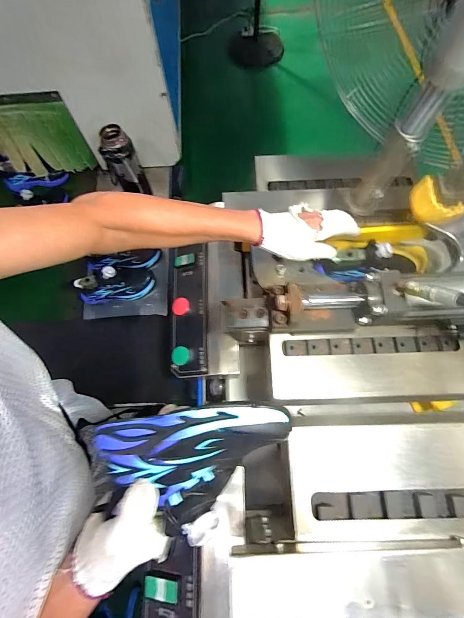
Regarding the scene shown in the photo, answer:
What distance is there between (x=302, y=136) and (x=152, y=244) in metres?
1.987

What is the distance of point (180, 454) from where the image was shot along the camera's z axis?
265mm

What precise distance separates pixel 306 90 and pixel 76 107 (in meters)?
1.729

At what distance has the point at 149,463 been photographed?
0.890 feet

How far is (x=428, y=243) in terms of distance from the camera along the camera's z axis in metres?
0.617

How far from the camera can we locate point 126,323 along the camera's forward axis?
81.8 cm

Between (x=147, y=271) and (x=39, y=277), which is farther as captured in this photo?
(x=39, y=277)

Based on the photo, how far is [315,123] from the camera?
1.939 m

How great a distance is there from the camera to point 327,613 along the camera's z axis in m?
0.293

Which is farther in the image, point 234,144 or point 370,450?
point 234,144

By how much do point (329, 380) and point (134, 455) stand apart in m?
0.351

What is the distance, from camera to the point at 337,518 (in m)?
0.344

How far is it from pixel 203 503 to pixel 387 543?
223mm

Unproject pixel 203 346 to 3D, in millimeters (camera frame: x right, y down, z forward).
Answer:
(-61, 80, 630)

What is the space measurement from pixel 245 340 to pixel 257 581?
380 mm

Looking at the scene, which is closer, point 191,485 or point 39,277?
point 191,485

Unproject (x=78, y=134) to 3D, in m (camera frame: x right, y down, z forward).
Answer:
(-0.454, -0.516, 0.864)

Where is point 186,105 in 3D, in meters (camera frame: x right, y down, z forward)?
(-0.341, -1.526, 2.185)

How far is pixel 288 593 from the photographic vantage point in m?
0.299

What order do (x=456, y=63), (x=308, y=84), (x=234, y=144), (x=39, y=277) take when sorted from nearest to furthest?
(x=456, y=63) < (x=39, y=277) < (x=308, y=84) < (x=234, y=144)

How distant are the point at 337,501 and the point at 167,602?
270 mm

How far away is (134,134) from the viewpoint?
33.91 inches

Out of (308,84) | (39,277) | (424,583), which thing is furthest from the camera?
(308,84)
